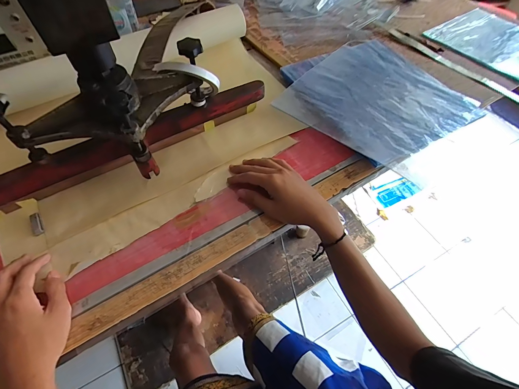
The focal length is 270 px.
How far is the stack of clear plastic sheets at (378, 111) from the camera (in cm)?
56.1
